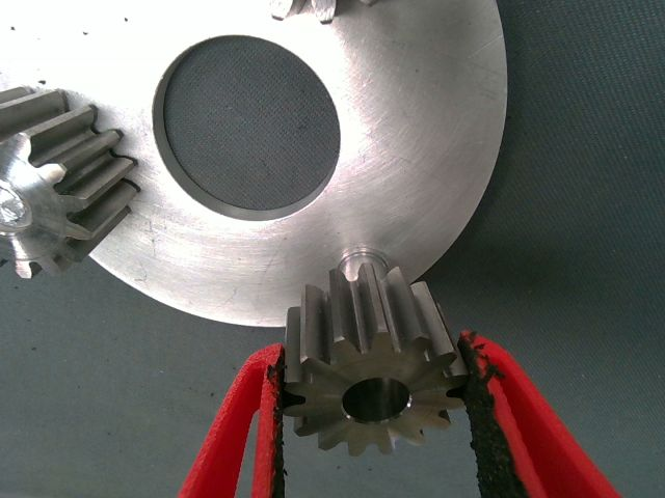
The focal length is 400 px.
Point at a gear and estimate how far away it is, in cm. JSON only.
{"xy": [65, 194], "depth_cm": 8.8}
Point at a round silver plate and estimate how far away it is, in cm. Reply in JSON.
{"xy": [411, 72], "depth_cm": 10.0}
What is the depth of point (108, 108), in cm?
10.3
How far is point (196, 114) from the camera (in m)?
0.110
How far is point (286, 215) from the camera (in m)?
0.122
